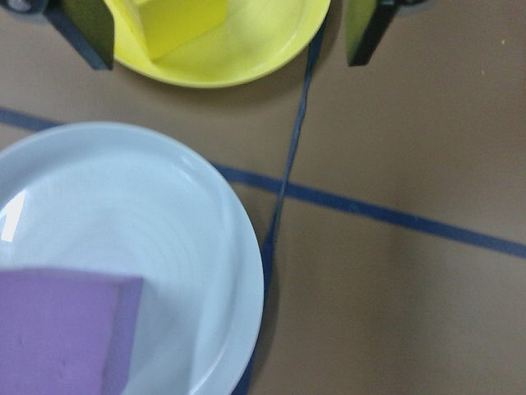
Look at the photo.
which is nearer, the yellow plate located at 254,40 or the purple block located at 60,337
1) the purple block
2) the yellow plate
1)
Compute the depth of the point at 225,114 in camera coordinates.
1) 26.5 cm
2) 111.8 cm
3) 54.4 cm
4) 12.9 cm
1)
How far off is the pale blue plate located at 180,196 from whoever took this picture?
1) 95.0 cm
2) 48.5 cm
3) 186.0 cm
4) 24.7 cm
4)
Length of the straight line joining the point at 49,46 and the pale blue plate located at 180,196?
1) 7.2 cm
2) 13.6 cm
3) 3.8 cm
2)
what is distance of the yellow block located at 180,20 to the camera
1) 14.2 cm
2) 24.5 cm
2)
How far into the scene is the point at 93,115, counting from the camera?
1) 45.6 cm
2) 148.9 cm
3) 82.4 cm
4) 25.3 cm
4)
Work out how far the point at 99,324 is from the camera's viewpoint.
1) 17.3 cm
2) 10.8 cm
1)
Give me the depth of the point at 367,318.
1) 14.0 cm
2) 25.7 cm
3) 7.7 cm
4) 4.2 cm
2)
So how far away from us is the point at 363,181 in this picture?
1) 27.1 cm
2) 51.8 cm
1)
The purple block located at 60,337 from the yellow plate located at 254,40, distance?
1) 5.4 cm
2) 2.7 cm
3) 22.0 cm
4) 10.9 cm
3)
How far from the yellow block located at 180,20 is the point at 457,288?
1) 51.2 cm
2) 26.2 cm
2)
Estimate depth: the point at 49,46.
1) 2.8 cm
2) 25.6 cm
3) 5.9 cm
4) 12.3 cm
2)
